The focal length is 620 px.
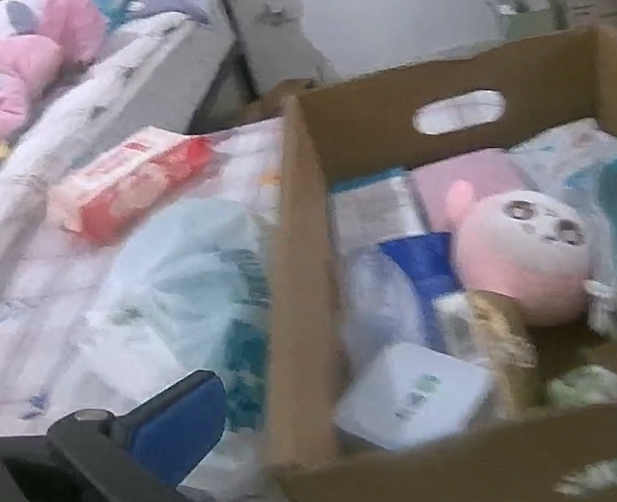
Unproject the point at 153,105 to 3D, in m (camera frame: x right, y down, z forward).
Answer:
(-0.328, -0.295, 1.262)

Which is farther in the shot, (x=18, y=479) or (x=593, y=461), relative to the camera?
(x=593, y=461)

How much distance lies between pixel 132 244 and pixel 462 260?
229 millimetres

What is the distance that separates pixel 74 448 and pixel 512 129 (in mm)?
531

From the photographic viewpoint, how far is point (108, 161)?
732 millimetres

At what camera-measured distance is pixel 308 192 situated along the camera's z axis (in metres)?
0.474

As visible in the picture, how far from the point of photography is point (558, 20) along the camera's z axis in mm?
1661

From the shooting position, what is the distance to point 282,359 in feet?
0.935

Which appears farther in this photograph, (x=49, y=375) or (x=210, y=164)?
(x=210, y=164)

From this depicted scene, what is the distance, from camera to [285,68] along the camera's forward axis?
2167 mm

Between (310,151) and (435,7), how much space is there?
65.83 inches

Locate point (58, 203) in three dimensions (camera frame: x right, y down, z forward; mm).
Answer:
(-301, -53, 712)

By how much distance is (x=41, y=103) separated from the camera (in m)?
1.130

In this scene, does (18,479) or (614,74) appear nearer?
(18,479)

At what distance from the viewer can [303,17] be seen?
2.054 meters

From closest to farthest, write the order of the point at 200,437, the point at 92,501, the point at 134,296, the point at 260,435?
the point at 92,501, the point at 200,437, the point at 260,435, the point at 134,296

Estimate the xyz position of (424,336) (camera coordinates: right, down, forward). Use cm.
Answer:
(6.6, 4.9, 35.5)

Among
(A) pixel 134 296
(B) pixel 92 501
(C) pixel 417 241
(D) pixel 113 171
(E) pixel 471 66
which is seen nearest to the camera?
(B) pixel 92 501

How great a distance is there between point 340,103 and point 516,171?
0.162 meters

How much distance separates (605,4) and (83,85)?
1.388 metres

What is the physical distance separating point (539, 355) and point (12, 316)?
519 mm

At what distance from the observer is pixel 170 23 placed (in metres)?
1.423

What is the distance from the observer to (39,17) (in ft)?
4.009
